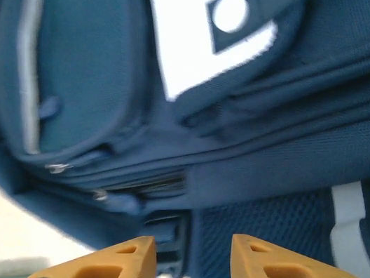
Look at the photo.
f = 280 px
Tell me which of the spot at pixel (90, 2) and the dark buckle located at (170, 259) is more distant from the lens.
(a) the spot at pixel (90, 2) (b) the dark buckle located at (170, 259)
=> (a)
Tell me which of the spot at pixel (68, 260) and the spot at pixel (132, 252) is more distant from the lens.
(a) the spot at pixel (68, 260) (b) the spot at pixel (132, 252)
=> (a)
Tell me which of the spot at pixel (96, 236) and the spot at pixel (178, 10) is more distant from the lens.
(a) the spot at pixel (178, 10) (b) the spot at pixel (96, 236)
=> (b)
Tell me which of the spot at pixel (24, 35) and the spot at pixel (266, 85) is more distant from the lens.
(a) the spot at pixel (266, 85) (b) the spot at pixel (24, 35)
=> (b)
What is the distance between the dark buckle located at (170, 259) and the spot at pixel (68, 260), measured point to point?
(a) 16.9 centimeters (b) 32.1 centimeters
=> (a)
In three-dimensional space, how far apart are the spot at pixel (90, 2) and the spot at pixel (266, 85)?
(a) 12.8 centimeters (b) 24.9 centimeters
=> (a)
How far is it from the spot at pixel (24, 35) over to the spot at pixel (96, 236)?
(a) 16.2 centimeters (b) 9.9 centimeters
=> (a)
